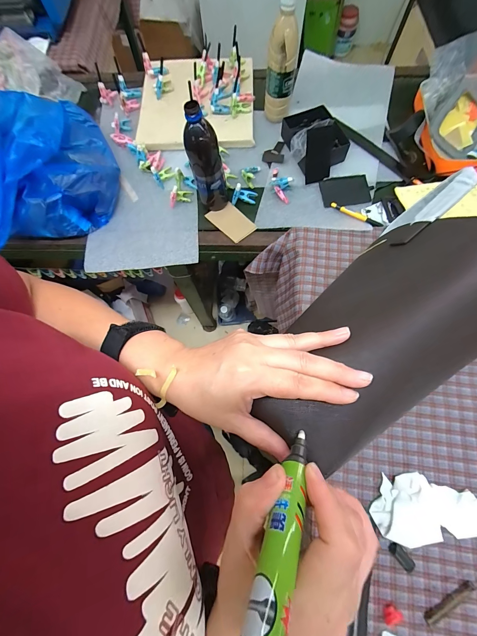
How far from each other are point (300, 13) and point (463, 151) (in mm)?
1557

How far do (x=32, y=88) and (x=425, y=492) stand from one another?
4.149 ft

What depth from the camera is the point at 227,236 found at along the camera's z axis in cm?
62.0

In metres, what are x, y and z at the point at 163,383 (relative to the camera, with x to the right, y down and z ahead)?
(-0.059, 0.052, 0.217)

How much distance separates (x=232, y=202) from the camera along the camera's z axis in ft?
2.11

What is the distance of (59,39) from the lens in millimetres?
798

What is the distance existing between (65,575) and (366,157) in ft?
2.84

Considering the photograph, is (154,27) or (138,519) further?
(154,27)

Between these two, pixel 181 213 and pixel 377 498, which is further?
pixel 181 213

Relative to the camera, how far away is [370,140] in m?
0.70

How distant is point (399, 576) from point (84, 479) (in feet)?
1.66

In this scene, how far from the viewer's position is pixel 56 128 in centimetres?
57.1

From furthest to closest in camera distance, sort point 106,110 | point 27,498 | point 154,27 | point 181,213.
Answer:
point 154,27 → point 106,110 → point 181,213 → point 27,498

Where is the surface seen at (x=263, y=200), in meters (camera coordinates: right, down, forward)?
(0.060, -0.279, 0.655)

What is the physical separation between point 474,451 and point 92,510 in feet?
1.87

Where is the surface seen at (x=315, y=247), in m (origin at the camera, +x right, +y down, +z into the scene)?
(0.160, -0.148, 0.576)

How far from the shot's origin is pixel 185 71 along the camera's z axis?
779mm

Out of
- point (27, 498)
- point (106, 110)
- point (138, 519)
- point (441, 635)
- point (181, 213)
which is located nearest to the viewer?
point (27, 498)

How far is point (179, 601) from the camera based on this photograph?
0.515 feet

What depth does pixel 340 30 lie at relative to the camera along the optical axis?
1.83 m

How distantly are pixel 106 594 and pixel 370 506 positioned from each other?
43.1cm

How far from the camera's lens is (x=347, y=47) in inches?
80.42

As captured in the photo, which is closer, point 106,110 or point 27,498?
point 27,498
